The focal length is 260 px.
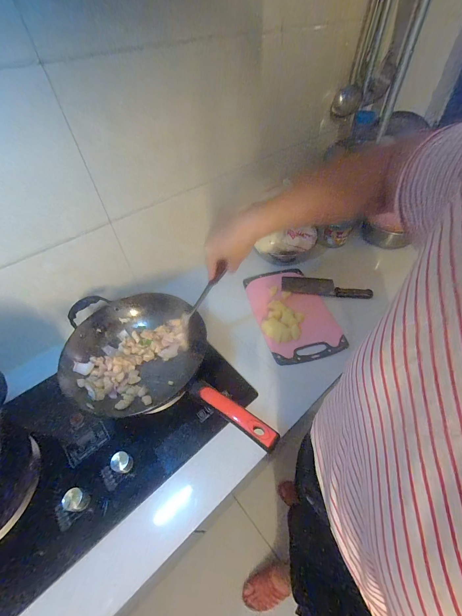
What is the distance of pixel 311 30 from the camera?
68.6 cm

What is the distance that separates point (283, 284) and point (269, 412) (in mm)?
434

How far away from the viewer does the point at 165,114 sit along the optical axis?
67.7cm

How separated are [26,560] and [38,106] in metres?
0.817

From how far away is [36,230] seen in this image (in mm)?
597

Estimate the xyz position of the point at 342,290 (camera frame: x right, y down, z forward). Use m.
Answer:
(0.354, -0.056, 0.833)

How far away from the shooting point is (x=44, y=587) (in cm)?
44.1

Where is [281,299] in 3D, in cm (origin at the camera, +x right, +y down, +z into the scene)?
(16.4, -2.8, 84.1)

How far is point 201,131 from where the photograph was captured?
76.3cm

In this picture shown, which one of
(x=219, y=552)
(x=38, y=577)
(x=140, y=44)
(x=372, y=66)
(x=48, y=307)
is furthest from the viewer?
(x=219, y=552)

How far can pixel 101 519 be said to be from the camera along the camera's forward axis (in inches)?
19.46

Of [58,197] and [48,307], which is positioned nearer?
[58,197]

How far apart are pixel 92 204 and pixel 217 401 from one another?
543 millimetres

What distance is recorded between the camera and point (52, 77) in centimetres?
47.2

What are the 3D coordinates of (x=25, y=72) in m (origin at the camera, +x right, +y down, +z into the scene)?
(-0.351, -0.403, 0.447)

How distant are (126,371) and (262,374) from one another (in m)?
0.334

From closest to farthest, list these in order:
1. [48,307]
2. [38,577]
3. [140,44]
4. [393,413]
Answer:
1. [393,413]
2. [38,577]
3. [140,44]
4. [48,307]

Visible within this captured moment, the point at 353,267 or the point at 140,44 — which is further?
the point at 353,267

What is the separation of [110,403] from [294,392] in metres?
0.422

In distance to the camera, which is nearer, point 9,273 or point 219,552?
point 9,273

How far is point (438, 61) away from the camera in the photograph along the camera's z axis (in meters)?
0.880

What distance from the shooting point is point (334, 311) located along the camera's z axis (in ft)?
2.617

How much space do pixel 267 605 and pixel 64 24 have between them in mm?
1679
